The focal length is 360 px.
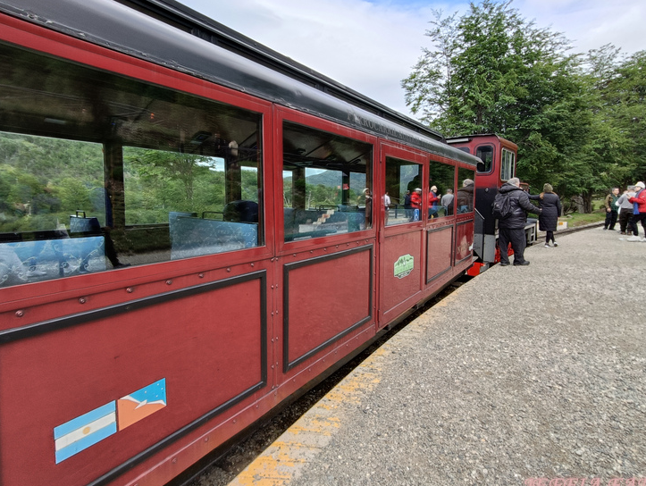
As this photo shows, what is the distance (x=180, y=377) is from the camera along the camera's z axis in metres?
1.63

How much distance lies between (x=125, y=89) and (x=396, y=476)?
7.25 ft

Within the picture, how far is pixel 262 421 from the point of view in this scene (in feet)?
8.21

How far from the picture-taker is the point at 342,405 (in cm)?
249

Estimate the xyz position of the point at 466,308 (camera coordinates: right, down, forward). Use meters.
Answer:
(1.74, 0.79, 4.46)

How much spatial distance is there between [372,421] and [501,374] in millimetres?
1245

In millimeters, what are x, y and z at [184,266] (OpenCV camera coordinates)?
(-614, 104, 1602)

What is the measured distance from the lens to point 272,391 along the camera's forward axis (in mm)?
2162

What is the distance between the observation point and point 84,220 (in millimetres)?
2233

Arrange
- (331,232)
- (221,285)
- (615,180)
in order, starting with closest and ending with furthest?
(221,285) → (331,232) → (615,180)

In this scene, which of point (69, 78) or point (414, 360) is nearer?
point (69, 78)

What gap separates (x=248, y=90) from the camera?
5.97 ft

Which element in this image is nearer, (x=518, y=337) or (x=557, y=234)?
(x=518, y=337)

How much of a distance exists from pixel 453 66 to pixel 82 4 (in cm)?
1586

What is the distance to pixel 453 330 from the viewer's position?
3791mm

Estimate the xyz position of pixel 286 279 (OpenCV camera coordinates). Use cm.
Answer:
(-22, 21, 217)

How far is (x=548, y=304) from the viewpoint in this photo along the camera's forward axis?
183 inches

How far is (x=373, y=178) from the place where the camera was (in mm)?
3042

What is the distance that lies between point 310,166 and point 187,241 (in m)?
1.08

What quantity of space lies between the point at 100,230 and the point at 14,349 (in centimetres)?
124

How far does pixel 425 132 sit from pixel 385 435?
159 inches

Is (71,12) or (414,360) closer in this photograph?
(71,12)

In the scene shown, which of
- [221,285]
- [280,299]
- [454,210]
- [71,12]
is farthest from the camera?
[454,210]
